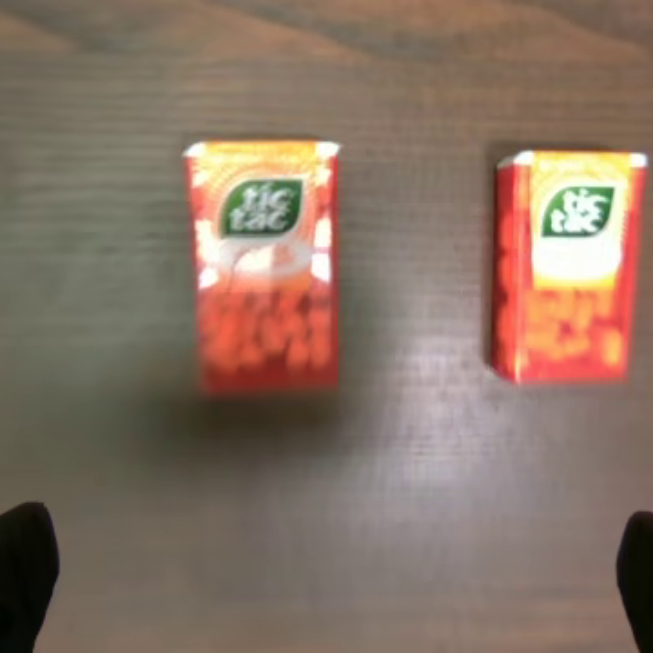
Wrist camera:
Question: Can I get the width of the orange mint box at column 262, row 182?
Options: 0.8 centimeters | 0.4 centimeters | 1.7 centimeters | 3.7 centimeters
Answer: 3.7 centimeters

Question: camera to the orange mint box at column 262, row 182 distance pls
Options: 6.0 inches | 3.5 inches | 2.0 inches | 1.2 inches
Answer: 6.0 inches

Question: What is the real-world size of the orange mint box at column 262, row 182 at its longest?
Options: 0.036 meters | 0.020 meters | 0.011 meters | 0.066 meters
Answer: 0.066 meters

